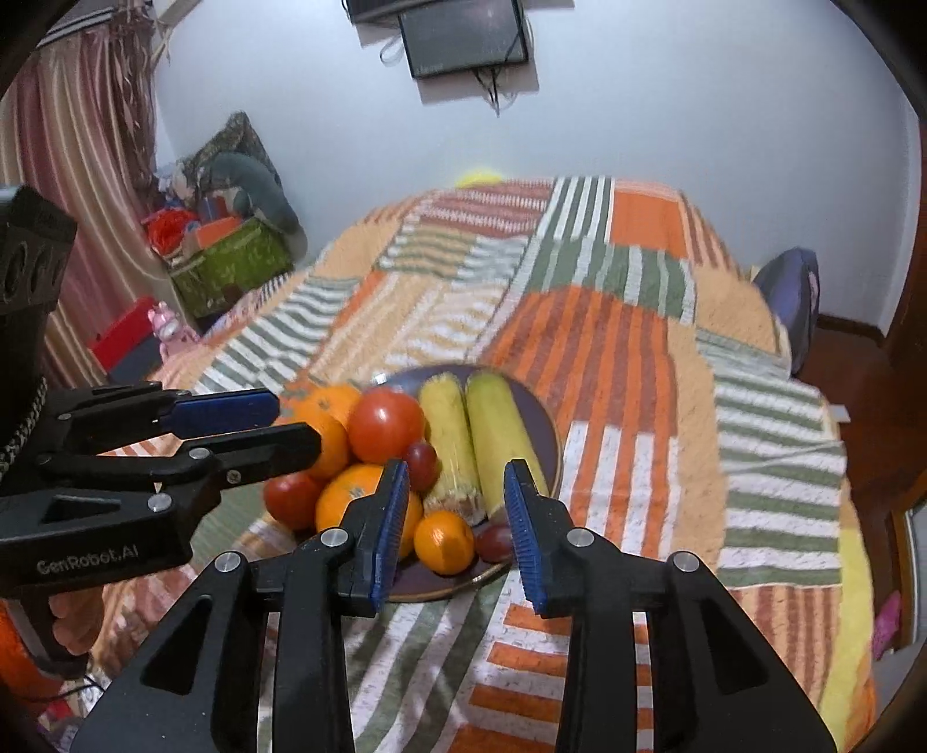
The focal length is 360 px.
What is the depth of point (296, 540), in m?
0.205
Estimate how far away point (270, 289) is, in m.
0.895
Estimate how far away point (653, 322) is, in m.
0.326
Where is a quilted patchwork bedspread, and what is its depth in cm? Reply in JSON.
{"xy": [600, 291], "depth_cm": 34.4}
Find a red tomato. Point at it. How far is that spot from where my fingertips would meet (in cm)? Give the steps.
Where the fingertips would meet: pixel (455, 483), depth ~ 12.9 cm
Red tomato: pixel (387, 419), depth ~ 20.0 cm
Forward = object depth - fingertip depth = 20.0 - 12.9 = 7.1 cm
Right of the fingertips ~ -3.8 cm
Down from the fingertips ~ -1.7 cm
Distance = sqrt(forward**2 + right**2 + down**2) = sqrt(7.1**2 + (-3.8)**2 + (-1.7)**2) = 8.2 cm
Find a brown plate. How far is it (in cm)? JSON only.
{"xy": [416, 584], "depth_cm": 17.3}
